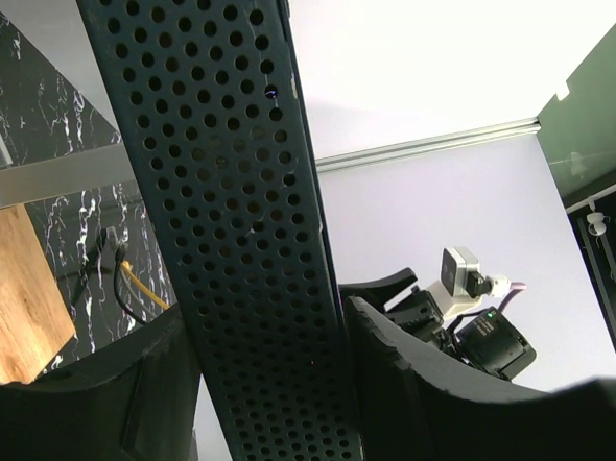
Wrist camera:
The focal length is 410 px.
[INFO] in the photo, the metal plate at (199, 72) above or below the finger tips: above
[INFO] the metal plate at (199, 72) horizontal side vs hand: left
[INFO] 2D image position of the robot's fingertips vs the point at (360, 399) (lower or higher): higher
